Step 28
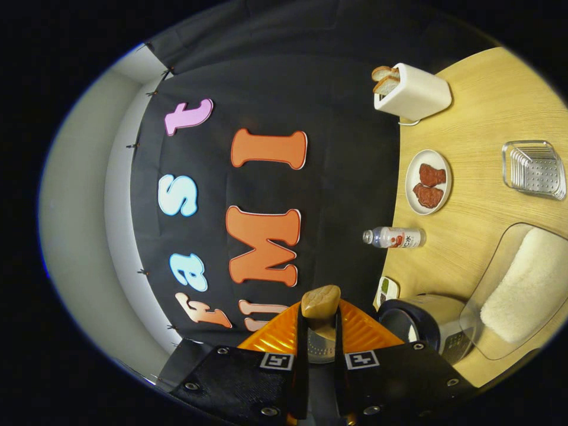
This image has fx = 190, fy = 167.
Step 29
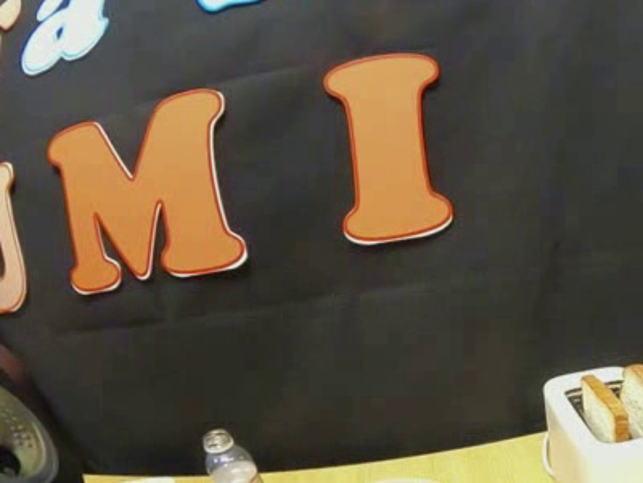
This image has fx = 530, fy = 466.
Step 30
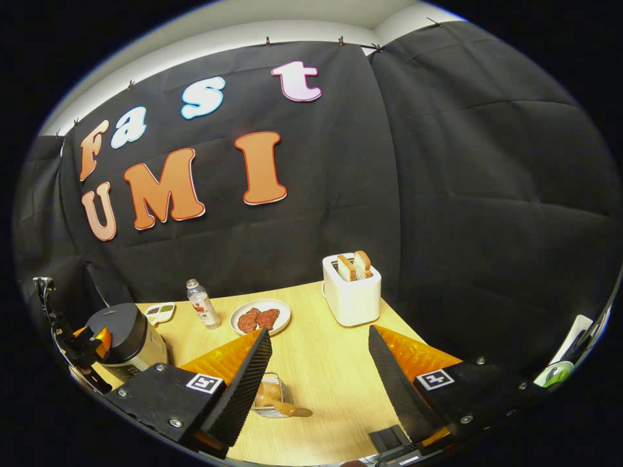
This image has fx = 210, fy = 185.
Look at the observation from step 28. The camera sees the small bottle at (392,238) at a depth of 0.442 m.
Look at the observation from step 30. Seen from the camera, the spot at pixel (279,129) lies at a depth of 0.683 m.
